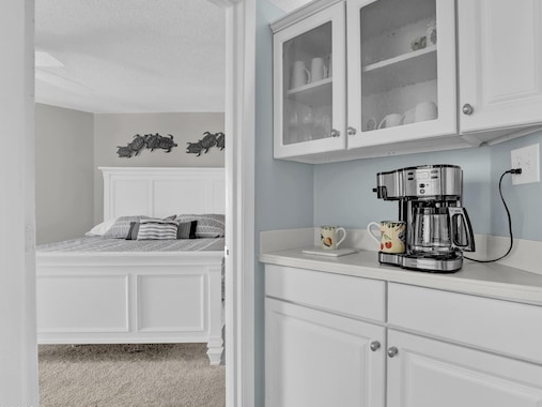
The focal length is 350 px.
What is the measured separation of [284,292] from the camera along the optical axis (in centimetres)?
158

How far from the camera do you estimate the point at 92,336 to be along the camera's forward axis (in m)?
2.61

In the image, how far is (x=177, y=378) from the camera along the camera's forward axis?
232cm

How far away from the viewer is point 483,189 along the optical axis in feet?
4.77

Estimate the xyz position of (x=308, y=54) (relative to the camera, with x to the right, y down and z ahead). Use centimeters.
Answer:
(18, -72, 169)

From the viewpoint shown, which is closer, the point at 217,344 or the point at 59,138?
the point at 217,344

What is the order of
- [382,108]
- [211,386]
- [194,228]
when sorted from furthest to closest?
[194,228] > [211,386] > [382,108]

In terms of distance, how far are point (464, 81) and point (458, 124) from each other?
0.14 metres

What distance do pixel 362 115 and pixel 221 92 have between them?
2960 millimetres

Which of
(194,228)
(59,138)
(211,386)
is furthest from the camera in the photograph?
(59,138)

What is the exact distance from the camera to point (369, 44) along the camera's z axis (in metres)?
1.44

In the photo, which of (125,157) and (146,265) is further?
(125,157)

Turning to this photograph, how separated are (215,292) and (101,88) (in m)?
2.84

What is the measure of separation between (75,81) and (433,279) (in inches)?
160

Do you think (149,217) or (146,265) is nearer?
(146,265)

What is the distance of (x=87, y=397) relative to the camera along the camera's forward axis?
2110 mm

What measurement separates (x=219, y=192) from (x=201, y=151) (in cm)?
66

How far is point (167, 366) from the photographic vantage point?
8.19 feet

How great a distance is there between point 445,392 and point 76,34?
10.7ft

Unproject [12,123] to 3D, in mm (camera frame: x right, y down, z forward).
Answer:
(-682, -210, 946)

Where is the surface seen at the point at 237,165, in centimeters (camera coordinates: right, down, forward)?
(-15, -17, 161)

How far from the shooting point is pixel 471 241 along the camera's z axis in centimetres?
116

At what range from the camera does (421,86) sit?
4.27 ft
